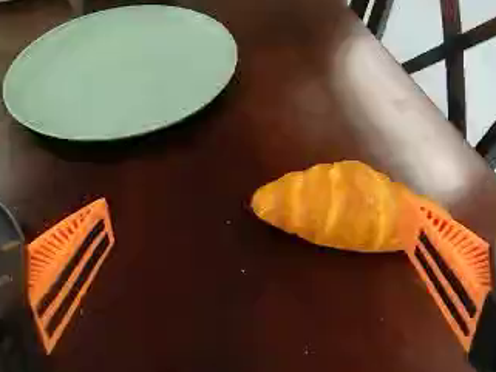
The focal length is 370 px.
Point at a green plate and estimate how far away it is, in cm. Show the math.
Location: (119, 73)
Edge pixels: (4, 92), (236, 53)
Span in pixels = sqrt((236 - 4)**2 + (92 - 53)**2) = 235 px
Physical span ~ 25.0 cm
Distance = focal length * physical span / span in pixels = 370 * 25.0 / 235 = 39.4 cm
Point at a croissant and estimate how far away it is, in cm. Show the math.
Location: (339, 206)
Edge pixels: (255, 191), (400, 212)
Span in pixels = sqrt((400 - 255)**2 + (212 - 191)**2) = 147 px
Physical span ~ 10.3 cm
Distance = focal length * physical span / span in pixels = 370 * 10.3 / 147 = 25.9 cm
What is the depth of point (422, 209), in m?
0.163
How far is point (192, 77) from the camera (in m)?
0.407
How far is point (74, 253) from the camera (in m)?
0.145
